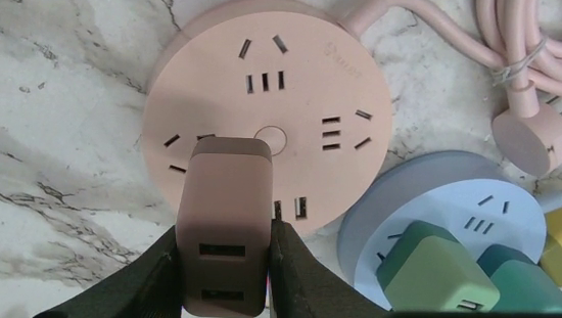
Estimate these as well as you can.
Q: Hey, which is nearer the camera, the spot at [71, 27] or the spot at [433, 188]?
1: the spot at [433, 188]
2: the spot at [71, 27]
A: 2: the spot at [71, 27]
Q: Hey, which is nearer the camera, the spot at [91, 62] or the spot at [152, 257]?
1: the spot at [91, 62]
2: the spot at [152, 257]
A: 2: the spot at [152, 257]
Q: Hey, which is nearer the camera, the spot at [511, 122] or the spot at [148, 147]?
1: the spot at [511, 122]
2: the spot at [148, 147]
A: 2: the spot at [148, 147]
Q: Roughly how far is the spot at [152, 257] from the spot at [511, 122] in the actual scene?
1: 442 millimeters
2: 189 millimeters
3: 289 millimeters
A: 2: 189 millimeters
